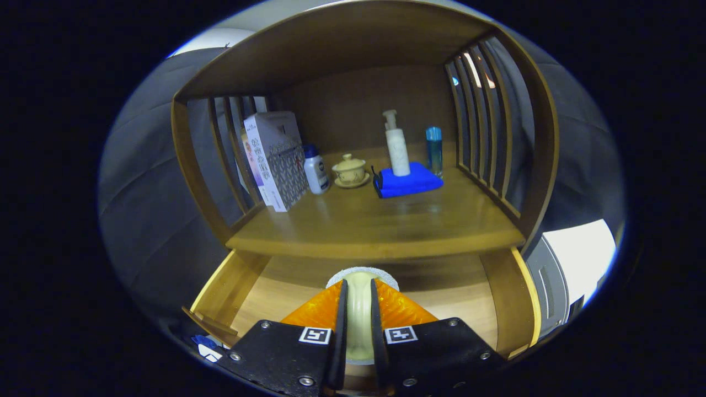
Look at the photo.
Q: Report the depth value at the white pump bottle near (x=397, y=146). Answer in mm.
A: It's about 386 millimeters away.
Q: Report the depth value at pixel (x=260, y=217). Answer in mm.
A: It's about 378 millimeters away.
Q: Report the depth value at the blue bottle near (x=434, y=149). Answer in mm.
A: It's about 362 millimeters away.
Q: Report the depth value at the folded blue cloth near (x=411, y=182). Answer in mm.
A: It's about 358 millimeters away.
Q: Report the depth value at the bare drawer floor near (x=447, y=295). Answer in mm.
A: It's about 237 millimeters away.
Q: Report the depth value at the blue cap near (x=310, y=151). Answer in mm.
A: It's about 386 millimeters away.
